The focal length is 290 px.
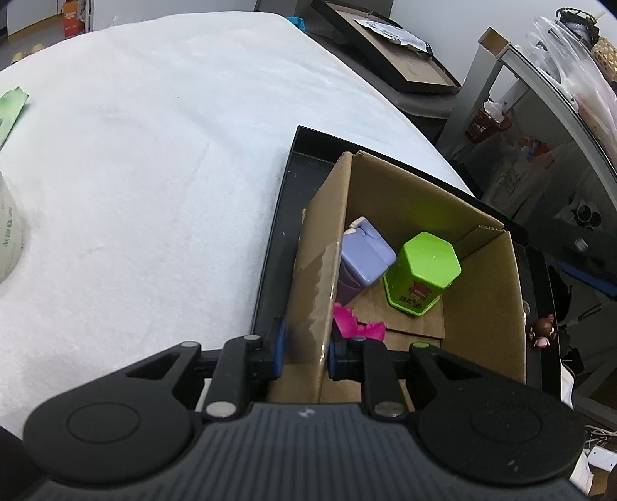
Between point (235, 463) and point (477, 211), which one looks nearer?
point (235, 463)

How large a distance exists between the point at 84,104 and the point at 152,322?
0.272m

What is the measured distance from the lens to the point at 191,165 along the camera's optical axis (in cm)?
22.9

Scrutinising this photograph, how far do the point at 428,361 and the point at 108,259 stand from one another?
202 millimetres

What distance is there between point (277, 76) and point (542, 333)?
501 millimetres

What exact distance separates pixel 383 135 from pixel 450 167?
11.5cm

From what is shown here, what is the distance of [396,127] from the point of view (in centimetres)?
36.9

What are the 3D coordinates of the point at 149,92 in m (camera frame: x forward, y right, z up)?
(0.255, -0.181, 0.190)

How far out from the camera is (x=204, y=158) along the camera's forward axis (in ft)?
0.777

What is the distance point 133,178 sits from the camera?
203 millimetres

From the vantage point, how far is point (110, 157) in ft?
0.667

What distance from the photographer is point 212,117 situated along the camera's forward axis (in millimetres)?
264

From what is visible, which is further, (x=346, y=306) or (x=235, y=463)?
(x=346, y=306)

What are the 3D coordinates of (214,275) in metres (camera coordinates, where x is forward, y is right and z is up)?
(0.194, -0.063, -0.013)

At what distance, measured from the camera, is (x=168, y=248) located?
19.0 centimetres

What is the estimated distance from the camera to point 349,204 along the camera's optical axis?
0.199m

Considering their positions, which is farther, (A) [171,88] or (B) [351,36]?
(B) [351,36]

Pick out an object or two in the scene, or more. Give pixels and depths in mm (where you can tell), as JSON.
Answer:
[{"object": "white-covered worktop", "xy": [154, 153], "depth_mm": 221}, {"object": "black tray", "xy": [283, 200]}, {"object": "cardboard box", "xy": [485, 285], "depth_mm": 196}]
